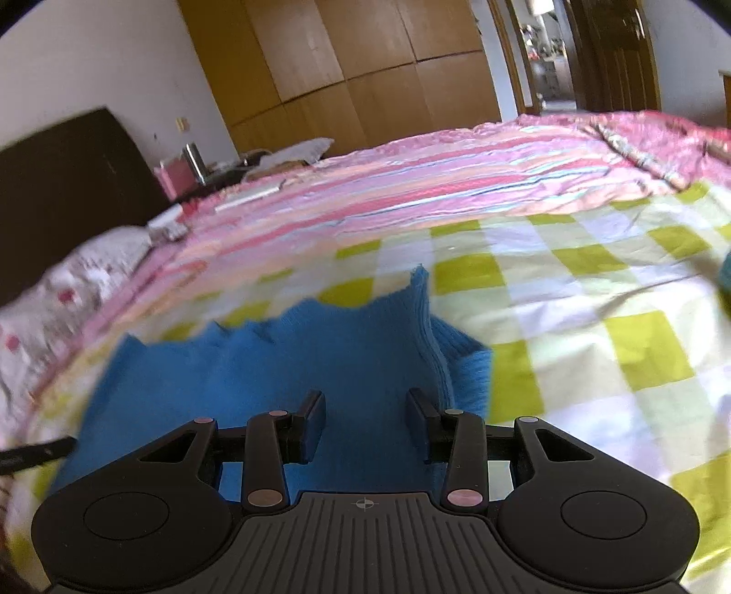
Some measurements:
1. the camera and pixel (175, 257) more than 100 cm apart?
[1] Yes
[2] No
[2]
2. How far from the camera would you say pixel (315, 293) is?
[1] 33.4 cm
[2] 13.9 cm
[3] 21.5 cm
[1]
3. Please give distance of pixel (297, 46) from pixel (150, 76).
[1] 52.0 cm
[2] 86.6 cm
[2]
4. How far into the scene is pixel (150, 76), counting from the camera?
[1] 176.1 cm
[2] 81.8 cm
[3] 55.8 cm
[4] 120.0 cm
[4]
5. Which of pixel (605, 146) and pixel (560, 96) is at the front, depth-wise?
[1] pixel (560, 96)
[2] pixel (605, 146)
[2]
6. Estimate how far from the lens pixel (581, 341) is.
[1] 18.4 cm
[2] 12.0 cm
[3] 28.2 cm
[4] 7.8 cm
[1]
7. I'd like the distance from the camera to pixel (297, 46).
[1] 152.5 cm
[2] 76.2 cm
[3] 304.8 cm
[1]
